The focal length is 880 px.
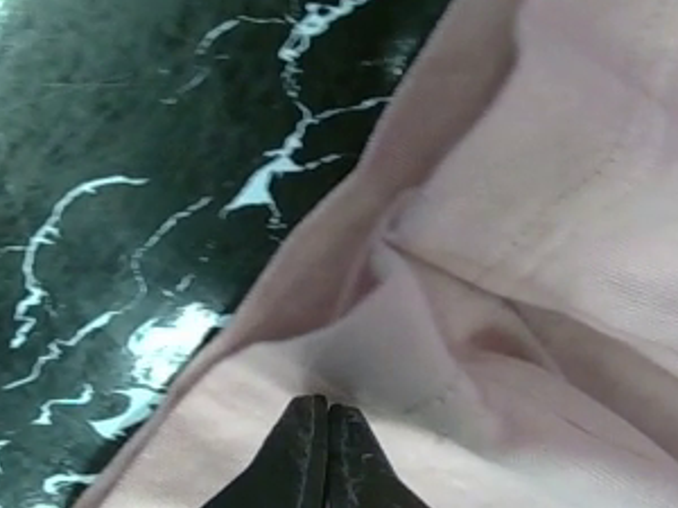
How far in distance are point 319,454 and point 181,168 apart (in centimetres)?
5.5

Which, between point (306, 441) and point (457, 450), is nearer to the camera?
point (306, 441)

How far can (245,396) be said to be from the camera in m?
0.157

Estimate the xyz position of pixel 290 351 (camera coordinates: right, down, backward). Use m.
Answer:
(-0.008, 0.017, -0.148)

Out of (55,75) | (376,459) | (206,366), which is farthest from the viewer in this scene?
(206,366)

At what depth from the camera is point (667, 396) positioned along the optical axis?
0.538 feet

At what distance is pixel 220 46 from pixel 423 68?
0.103 ft

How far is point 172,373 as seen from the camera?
0.162 metres

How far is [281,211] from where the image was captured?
0.150 m

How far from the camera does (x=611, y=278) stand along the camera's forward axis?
0.145 m

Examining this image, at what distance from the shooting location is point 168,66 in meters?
0.138

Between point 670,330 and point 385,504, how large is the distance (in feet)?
0.261

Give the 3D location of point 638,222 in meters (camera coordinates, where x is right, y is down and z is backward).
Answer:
(0.047, -0.005, -0.140)

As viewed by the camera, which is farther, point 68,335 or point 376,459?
point 68,335

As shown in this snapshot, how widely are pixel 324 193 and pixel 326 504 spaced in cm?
6.2

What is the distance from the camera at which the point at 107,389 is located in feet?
0.532

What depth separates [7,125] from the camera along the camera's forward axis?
0.140 m

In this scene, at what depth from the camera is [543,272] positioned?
0.141 m

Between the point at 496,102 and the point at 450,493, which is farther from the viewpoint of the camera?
the point at 450,493

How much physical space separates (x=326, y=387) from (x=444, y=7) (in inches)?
2.52

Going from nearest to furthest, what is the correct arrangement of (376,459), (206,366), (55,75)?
(376,459) < (55,75) < (206,366)

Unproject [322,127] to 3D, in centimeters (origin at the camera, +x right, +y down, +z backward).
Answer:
(-0.3, -2.0, -14.4)
